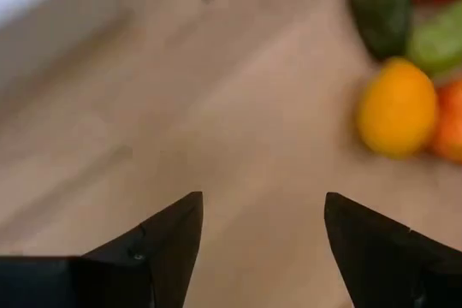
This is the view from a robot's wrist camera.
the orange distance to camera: 23.4 cm
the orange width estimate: 7.6 cm
